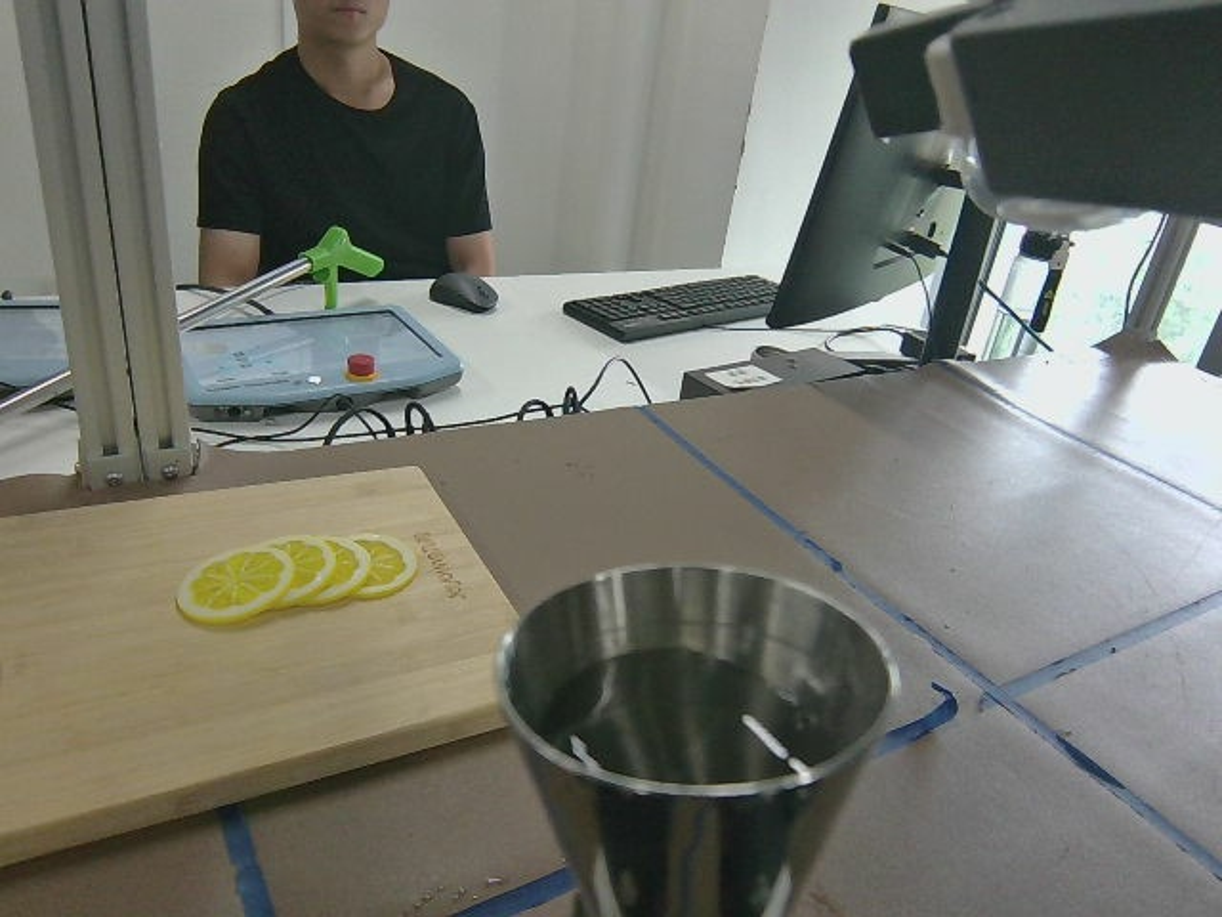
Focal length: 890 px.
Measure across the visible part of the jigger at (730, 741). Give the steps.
Real size ≈ 4.8 cm
Endpoints: (518, 741), (873, 741)
Apparent size = 873 − 518 = 355 px
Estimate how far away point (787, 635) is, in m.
0.153
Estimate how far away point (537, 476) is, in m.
0.663
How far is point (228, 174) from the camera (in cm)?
137.0
